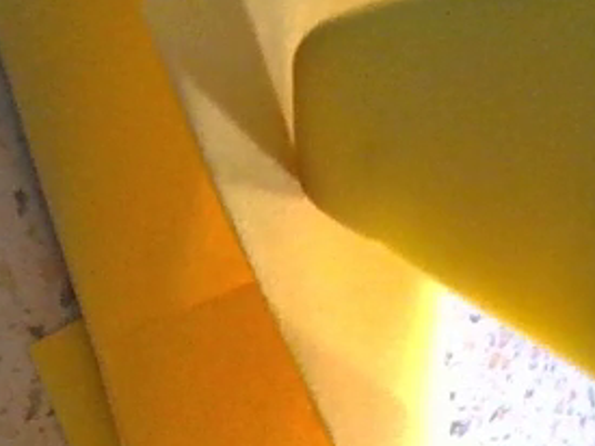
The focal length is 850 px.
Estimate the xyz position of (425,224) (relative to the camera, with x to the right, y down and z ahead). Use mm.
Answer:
(10, 0, 65)

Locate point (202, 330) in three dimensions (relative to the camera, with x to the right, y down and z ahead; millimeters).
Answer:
(-10, 12, 96)

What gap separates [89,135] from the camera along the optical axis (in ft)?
0.288

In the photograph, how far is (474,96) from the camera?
0.192ft

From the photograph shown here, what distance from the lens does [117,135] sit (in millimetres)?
89

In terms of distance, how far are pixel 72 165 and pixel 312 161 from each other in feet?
0.091

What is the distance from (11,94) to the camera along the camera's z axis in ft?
0.281

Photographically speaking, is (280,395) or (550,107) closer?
(550,107)

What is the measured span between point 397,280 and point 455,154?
0.033 metres

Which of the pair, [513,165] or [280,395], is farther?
[280,395]

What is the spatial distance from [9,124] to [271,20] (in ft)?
0.089

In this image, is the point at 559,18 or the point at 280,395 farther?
the point at 280,395

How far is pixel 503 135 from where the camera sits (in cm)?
5.7

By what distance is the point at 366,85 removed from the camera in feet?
0.216

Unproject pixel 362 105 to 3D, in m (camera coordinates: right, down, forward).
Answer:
(0.005, -0.009, 0.067)

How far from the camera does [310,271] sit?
0.083 m

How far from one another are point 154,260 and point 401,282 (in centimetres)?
2.6

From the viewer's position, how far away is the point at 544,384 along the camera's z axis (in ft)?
0.554

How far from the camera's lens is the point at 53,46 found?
0.085 m

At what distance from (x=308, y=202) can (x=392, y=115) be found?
0.060ft
